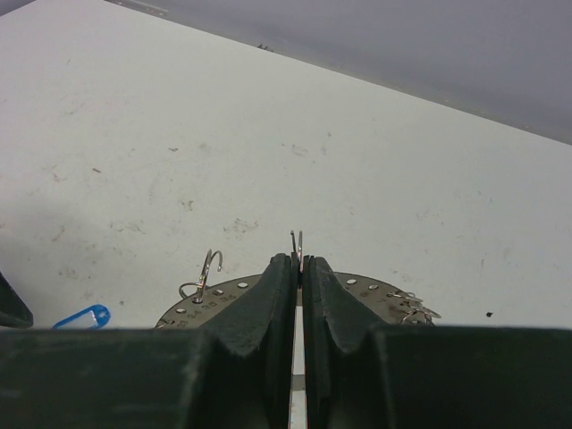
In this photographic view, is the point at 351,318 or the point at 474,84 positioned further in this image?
the point at 474,84

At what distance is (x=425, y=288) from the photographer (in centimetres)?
38.6

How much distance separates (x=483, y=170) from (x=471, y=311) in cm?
21.8

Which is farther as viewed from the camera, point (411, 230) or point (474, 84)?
point (474, 84)

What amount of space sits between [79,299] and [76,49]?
0.467 metres

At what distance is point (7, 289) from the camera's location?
11.78 inches

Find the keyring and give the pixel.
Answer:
(206, 272)

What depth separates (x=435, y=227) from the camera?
1.433ft

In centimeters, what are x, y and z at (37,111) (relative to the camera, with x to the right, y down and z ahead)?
(-33.4, -13.9, 53.7)

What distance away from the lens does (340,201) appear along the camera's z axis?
1.493ft

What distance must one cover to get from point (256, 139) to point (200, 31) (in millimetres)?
312

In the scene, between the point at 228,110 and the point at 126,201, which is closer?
the point at 126,201

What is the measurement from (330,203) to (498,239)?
7.73 inches

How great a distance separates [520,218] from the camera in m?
0.450

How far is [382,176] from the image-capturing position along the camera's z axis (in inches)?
19.13

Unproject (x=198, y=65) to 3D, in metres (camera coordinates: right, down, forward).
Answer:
(-0.138, -0.238, 0.627)

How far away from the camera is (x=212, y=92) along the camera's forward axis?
583mm

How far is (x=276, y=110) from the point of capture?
56.3 centimetres
